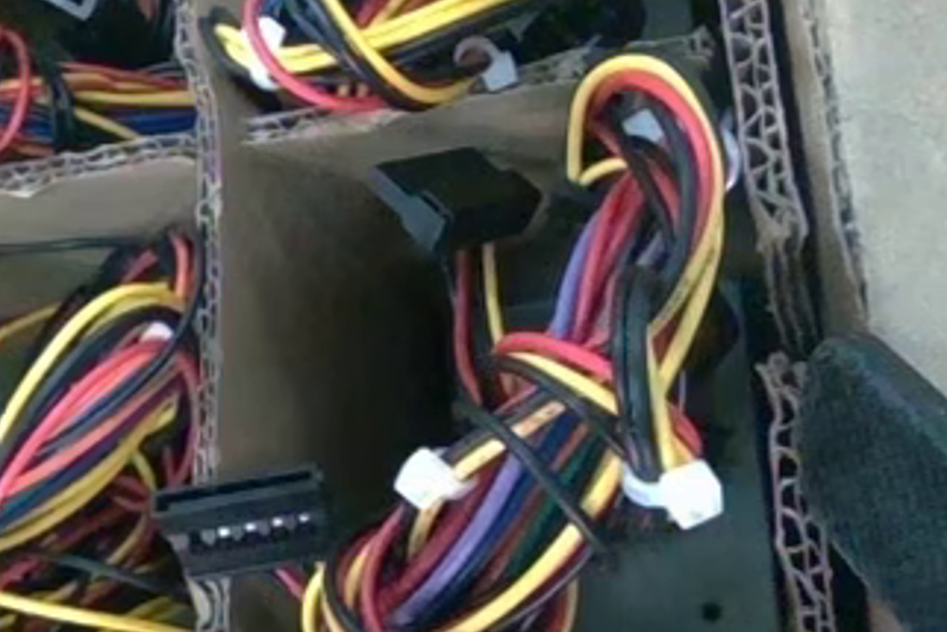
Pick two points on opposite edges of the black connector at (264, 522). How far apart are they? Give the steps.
Real size ≈ 2.2 cm
Endpoints: (162, 537), (328, 513)
Size in the image = √((328 - 162)² + (537 - 513)²) = 168 px
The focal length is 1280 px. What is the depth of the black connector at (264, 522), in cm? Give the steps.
Distance = focal length · real size / size in the image = 1280 · 2.2 / 168 = 16.8 cm
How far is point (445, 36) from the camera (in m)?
0.161
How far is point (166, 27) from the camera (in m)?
0.250
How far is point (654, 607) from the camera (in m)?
0.259
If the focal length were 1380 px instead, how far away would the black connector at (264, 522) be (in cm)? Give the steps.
Distance = focal length · real size / size in the image = 1380 · 2.2 / 168 = 18.1 cm
